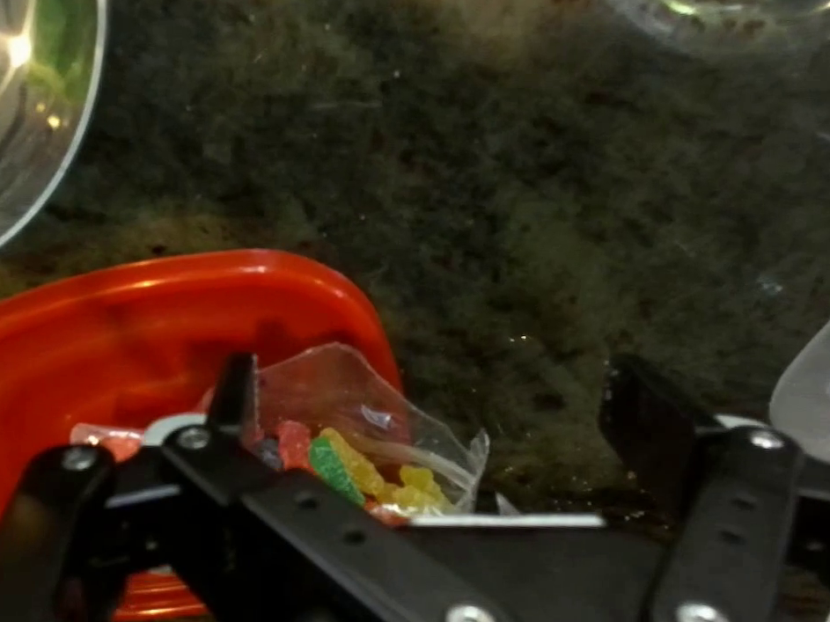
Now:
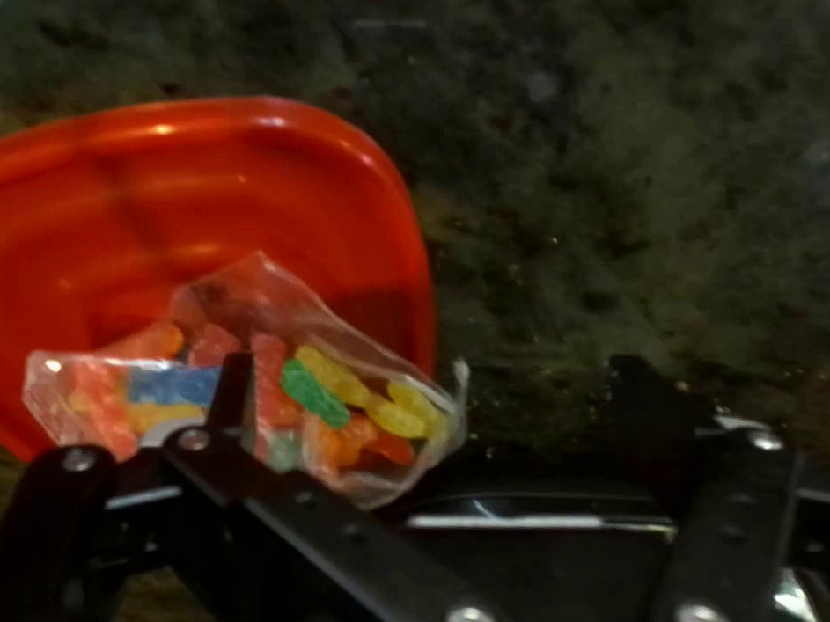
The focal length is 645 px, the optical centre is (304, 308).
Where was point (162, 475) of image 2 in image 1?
on the gripper
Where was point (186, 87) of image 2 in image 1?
[171, 248]
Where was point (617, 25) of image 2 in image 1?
[527, 182]
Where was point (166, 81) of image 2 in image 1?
[154, 244]
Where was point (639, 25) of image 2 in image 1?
[545, 181]
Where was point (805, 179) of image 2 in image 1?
[703, 290]
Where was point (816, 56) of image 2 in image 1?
[690, 196]
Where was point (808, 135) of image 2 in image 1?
[697, 255]
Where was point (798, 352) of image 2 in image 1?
hidden
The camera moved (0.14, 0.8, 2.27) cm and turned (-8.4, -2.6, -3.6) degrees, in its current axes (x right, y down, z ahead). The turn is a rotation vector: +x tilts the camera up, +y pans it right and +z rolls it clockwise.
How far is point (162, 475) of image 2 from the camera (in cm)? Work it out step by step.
Same point in image 1: it moves with the camera, so can't triangulate
Estimated depth ≈ 11.2 cm
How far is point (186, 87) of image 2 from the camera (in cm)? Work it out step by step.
Same point in image 1: (171, 248)
Lens distortion: small
With the camera's turn undone = (171, 248) rotated by (8.4, 2.6, 3.6) degrees = (205, 144)
Parallax in y = 144 - 87 = 57 px
Pixels from centre = 144 - 308 = -164 px
Depth = (focal length * move down - pixels from centre * move ahead) / parallax = (645 * 0.8 - (-164) * 2.27) / 57 = (516 - (-372.28)) / 57 = 888.28 / 57 = 15.6 cm
